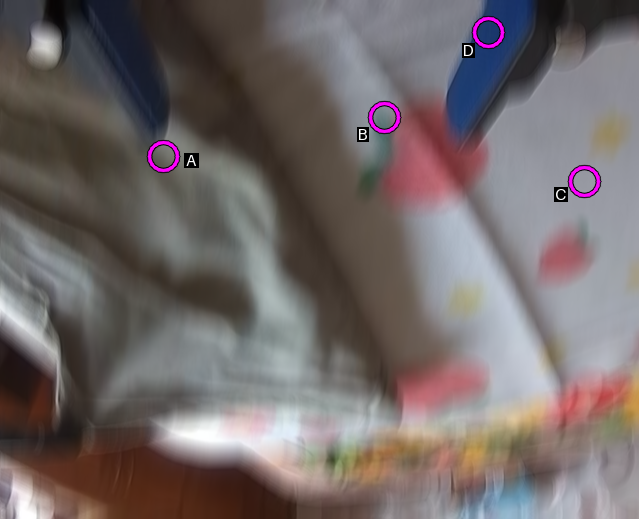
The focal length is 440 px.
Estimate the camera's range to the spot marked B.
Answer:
15.2 cm
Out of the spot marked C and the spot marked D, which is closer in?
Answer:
the spot marked D
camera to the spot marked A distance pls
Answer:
15.8 cm
